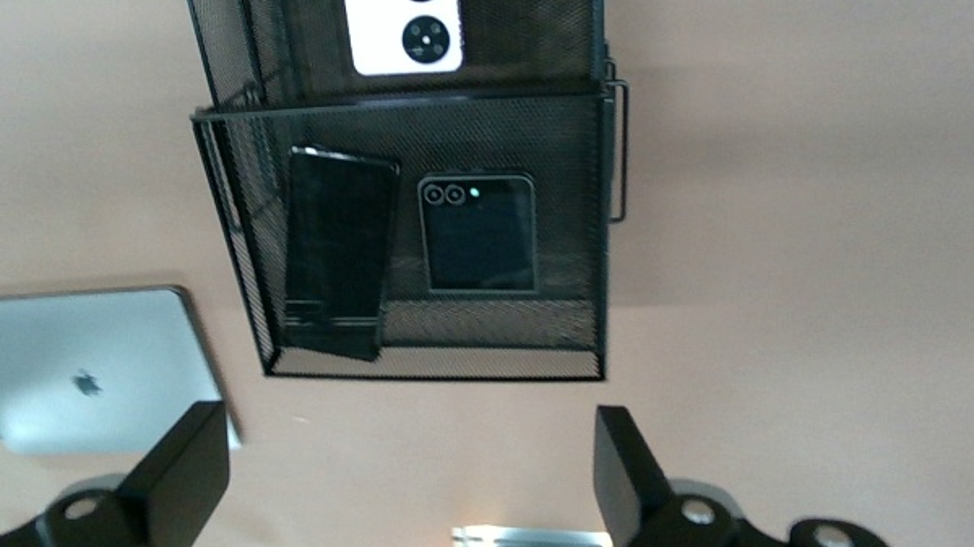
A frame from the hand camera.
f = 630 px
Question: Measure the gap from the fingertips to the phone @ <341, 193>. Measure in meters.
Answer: roughly 0.263 m

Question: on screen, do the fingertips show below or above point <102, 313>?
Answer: below

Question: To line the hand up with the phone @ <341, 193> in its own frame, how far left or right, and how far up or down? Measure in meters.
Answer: 0.063 m left / 0.030 m up

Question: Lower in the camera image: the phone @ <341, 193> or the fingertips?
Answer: the fingertips

